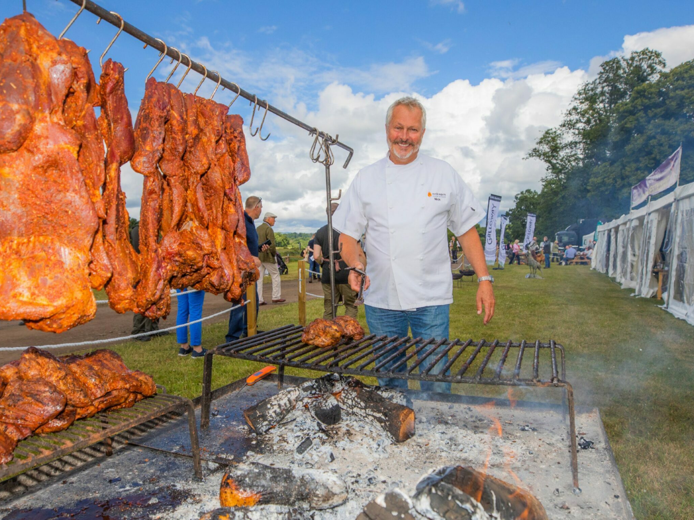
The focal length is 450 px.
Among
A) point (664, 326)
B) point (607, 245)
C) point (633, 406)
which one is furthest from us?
point (607, 245)

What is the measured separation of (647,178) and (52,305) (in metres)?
16.4

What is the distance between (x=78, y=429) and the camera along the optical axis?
7.04 ft

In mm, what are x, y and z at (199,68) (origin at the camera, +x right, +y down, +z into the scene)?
(-945, -1222, 2850)

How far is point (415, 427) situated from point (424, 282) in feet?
3.72

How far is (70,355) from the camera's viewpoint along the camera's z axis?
256cm

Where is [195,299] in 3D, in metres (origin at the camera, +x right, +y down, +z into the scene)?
(-2.20, 0.57, 6.45)

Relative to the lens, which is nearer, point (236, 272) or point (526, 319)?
point (236, 272)

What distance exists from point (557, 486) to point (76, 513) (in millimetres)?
2726

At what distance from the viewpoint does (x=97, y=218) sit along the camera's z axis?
2253 mm

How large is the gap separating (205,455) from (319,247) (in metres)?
5.21

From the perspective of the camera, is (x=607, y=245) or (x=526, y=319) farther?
(x=607, y=245)

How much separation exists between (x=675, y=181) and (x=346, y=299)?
965 cm

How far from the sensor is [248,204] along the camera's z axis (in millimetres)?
7999

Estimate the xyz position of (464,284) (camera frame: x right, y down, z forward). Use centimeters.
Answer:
(453, 97, 1801)

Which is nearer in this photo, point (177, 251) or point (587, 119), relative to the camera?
point (177, 251)

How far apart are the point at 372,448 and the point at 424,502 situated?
3.68ft

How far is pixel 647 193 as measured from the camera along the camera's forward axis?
47.5ft

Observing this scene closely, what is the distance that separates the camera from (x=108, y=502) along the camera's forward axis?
2487 mm

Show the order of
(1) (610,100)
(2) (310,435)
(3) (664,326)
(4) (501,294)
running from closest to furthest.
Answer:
(2) (310,435)
(3) (664,326)
(4) (501,294)
(1) (610,100)

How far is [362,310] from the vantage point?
36.2 feet

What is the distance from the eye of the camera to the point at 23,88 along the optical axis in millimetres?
2041

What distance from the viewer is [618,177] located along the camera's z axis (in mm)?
32720
